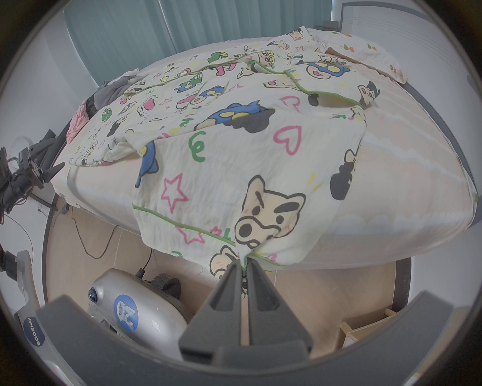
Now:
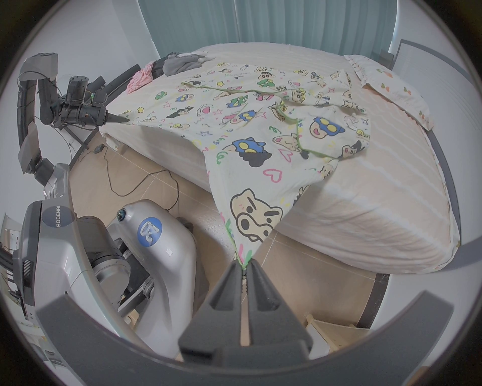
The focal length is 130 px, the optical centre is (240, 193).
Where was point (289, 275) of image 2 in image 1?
[307, 295]
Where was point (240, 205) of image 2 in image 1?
moved
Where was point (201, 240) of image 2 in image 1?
[193, 292]
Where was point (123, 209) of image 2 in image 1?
[93, 289]
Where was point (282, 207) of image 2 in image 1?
moved
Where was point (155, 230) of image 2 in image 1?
[131, 311]
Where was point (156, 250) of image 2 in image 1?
[142, 332]
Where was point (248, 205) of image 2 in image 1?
moved
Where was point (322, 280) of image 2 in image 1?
[345, 284]
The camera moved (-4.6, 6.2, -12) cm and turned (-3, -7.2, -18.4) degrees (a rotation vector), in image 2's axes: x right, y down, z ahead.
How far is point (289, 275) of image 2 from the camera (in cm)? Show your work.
In image 1: (307, 295)
Lens distortion: too large to triangulate
Depth ≈ 46.7 cm
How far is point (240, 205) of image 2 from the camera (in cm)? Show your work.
In image 1: it moved, so can't triangulate
Depth ≈ 10.4 cm
